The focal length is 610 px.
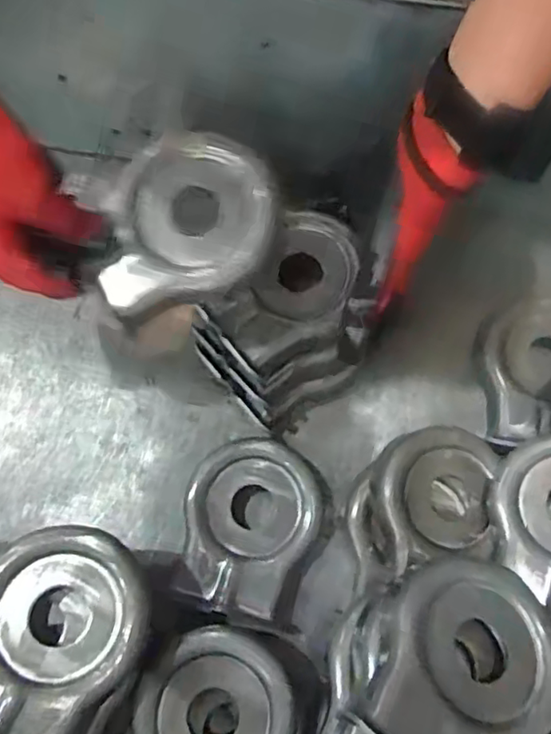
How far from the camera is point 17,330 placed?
0.487 metres

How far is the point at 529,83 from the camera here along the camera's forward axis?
0.282 meters

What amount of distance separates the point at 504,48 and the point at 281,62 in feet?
0.743

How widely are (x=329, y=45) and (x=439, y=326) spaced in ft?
0.750

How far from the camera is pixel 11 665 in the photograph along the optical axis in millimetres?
324

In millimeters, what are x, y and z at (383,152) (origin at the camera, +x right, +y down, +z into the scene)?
(83, -165, 469)

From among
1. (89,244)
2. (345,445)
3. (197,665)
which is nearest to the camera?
(89,244)

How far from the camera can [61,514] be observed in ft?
1.468

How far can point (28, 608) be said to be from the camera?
1.114 feet

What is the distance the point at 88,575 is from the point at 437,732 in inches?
8.03

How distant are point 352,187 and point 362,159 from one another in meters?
0.021

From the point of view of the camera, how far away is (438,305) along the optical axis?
485 mm

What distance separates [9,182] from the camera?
0.984 feet

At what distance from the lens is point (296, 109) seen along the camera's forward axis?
1.560ft

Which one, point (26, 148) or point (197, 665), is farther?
point (197, 665)

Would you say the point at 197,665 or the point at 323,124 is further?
the point at 323,124

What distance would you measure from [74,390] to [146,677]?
21.5cm

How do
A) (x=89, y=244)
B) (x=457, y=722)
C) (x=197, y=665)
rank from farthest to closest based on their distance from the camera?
(x=197, y=665)
(x=89, y=244)
(x=457, y=722)

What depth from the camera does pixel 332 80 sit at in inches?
18.38

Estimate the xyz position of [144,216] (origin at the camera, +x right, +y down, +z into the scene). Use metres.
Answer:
(-0.076, -0.088, 0.358)

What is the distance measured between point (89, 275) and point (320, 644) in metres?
0.286

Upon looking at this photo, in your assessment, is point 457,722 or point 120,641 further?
point 120,641

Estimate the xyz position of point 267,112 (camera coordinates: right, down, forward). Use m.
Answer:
(-0.006, -0.199, 0.476)
